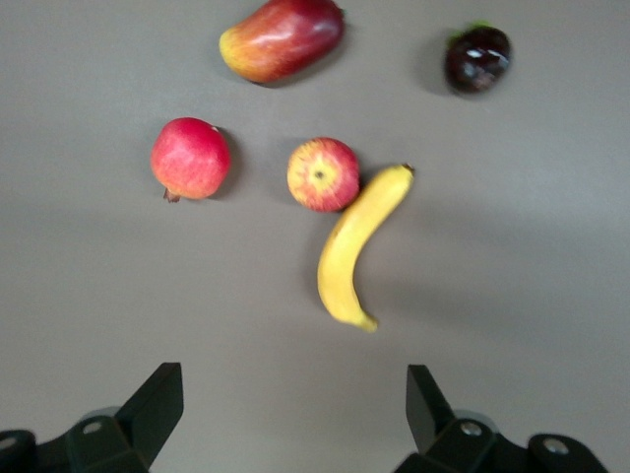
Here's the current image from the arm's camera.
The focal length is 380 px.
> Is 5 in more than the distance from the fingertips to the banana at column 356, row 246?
No
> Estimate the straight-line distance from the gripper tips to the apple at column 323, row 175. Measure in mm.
I estimate 234 mm.
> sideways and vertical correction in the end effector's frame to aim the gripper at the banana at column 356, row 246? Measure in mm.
It's 50 mm right and 35 mm up.
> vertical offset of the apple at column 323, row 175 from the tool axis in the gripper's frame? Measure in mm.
It's 106 mm up.
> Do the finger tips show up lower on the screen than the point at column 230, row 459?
No.
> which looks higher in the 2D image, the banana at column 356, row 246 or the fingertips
In the 2D image, the banana at column 356, row 246 appears higher than the fingertips.
